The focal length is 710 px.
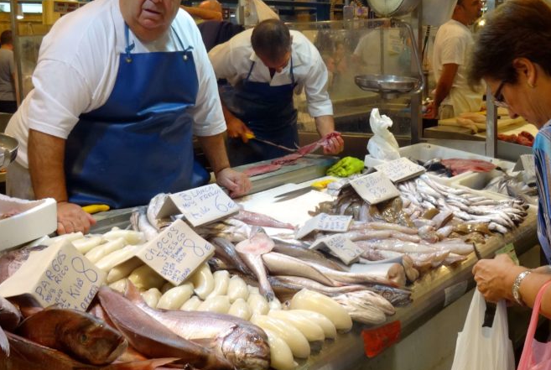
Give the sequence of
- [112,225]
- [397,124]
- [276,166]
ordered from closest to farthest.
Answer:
[112,225], [276,166], [397,124]

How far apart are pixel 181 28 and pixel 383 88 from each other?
1452mm

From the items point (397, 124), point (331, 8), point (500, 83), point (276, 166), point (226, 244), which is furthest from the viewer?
point (331, 8)

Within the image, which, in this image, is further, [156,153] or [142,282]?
[156,153]

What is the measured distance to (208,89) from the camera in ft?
12.4

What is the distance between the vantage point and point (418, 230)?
2.94 meters

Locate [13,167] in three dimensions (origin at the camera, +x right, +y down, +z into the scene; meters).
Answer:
(-1.30, -0.09, 3.53)

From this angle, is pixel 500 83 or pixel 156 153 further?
pixel 156 153

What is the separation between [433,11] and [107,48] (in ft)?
9.99

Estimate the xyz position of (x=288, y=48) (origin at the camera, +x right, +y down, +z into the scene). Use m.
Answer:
(0.09, -0.94, 4.84)

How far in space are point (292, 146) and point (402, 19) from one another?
1.31 m

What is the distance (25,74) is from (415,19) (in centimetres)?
291

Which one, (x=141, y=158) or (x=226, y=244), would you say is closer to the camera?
(x=226, y=244)

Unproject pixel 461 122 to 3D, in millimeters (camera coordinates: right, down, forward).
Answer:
(1553, -518, 5881)

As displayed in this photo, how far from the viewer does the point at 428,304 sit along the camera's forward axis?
238 cm

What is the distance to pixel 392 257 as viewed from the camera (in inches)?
99.0

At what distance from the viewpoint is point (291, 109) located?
5.44 meters

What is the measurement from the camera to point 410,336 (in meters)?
2.43

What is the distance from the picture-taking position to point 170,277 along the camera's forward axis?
2155 millimetres

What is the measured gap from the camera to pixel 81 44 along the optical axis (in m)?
3.12

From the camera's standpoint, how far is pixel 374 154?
4.16 m

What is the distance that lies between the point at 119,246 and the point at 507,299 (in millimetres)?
1248

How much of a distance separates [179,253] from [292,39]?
10.4 ft
